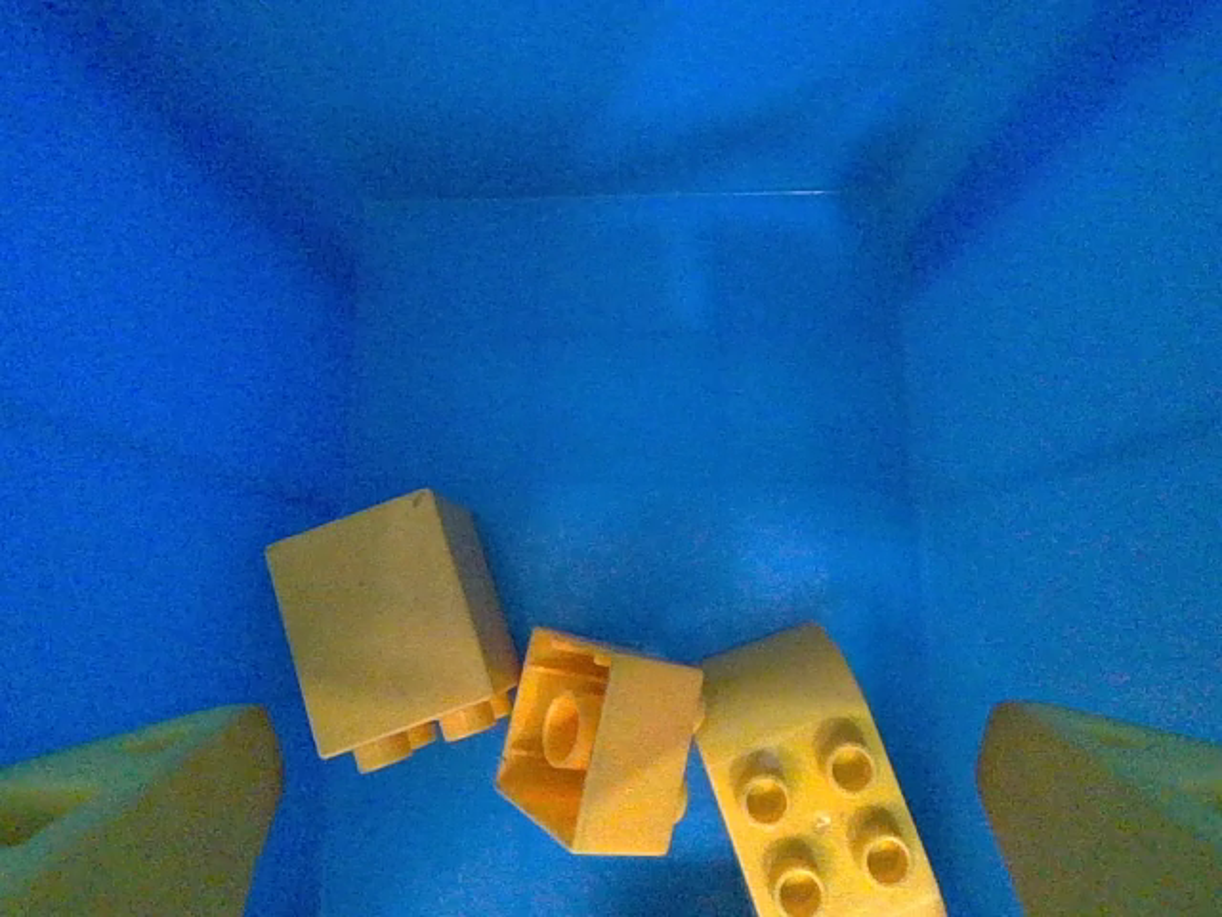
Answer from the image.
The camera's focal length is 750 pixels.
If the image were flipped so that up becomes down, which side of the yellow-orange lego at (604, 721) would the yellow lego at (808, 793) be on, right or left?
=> Right.
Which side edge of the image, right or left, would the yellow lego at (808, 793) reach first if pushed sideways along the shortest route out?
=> Right.
